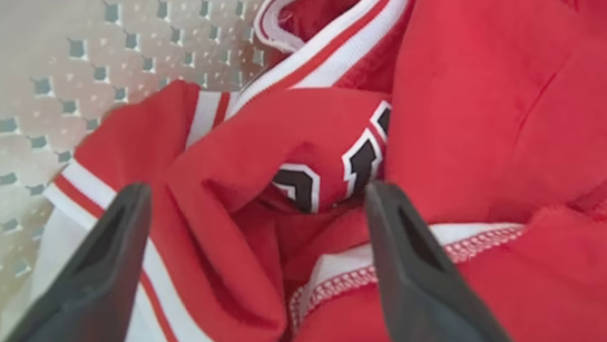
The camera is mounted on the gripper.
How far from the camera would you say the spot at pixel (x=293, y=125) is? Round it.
6 inches

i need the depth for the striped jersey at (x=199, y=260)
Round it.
5 inches

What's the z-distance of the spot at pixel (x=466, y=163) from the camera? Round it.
6 inches

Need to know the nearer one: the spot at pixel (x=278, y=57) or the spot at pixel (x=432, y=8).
the spot at pixel (x=432, y=8)

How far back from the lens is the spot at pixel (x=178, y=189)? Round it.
5 inches

